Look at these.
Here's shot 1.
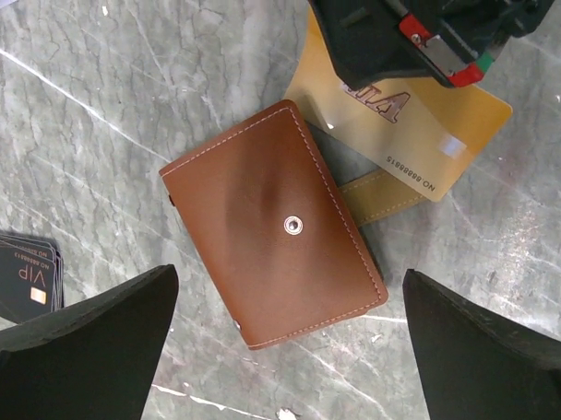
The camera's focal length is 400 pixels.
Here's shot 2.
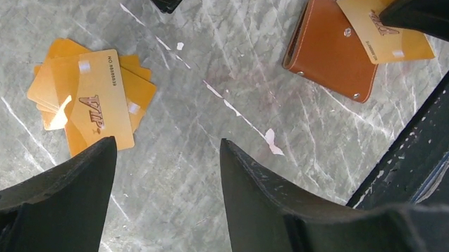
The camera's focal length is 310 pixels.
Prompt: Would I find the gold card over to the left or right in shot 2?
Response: left

